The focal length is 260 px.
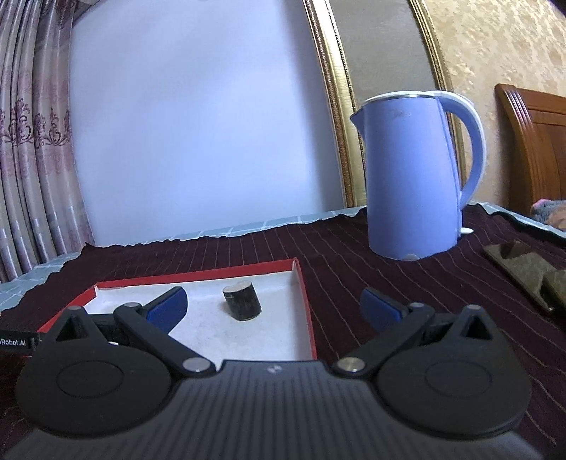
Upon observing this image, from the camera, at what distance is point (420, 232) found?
12.18 inches

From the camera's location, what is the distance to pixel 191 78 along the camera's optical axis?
2.762 feet

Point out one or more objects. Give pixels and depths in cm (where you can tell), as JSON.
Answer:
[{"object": "dark flat holder", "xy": [527, 272]}, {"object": "blue electric kettle", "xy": [416, 177], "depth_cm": 30.1}]

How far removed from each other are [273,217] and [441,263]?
0.69 m

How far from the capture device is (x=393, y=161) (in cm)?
31.2

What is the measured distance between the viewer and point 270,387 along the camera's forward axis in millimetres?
50

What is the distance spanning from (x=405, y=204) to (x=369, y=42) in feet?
2.05

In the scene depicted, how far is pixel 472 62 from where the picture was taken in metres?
0.58

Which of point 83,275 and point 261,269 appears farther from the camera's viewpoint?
point 83,275

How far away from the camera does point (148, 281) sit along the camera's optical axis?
33.4 centimetres

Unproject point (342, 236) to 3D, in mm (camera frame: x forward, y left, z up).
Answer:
(468, -126, -21)

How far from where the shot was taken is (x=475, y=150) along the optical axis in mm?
285

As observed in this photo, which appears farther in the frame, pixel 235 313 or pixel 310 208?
pixel 310 208

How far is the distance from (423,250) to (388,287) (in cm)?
9.1

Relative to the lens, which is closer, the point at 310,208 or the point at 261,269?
the point at 261,269

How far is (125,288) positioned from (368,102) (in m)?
0.44

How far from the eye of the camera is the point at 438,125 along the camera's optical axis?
289 mm

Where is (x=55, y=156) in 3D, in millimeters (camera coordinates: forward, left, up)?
(938, 1081, 337)
